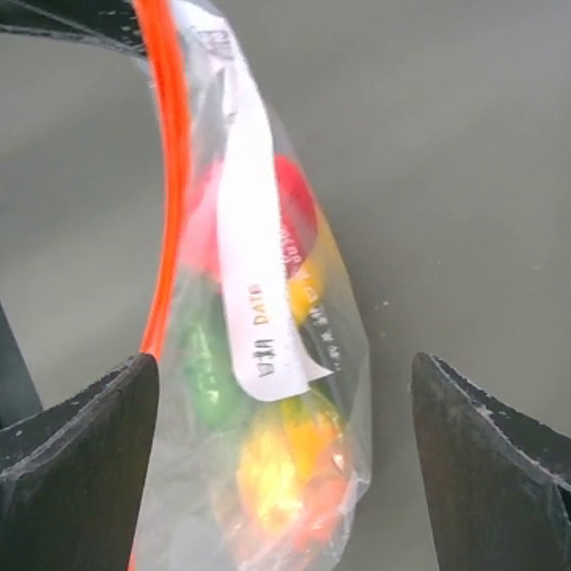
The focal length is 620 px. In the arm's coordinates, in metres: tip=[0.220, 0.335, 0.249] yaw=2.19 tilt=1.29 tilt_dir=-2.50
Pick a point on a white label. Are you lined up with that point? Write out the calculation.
White label: at (272, 364)
Spot straight below the gripper: (324, 477)
Gap right in the picture ≈ -0.009 m
Gap up in the picture ≈ 0.014 m
Picture right, in the arm's axes = (cos(yaw), sin(yaw)) = (cos(2.19), sin(2.19)) = (-0.580, 0.814)
Picture up, in the arm's axes = (-sin(yaw), cos(yaw)) = (-0.814, -0.580)
Move = gap right × picture right + gap up × picture up = -0.009 × (-0.580, 0.814) + 0.014 × (-0.814, -0.580) = (-0.006, -0.015) m
Goal = tip + move = (0.220, 0.335) + (-0.006, -0.015) = (0.214, 0.320) m
Distance to move = √((-0.006)² + (-0.015)²) = 0.016 m
Lined up (within 0.02 m)? 0.016 < 0.02, so yes
